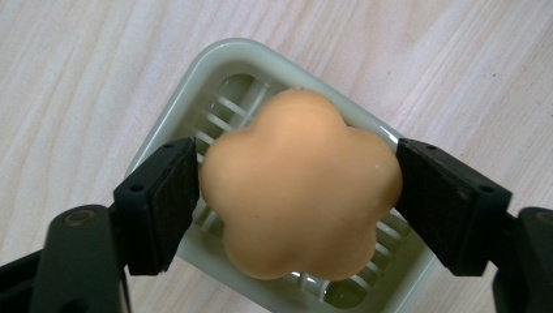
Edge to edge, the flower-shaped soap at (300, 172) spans 53 mm.
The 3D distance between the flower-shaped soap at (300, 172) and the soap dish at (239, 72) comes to 62 mm.
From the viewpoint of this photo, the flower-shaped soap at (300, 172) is 70 mm away.
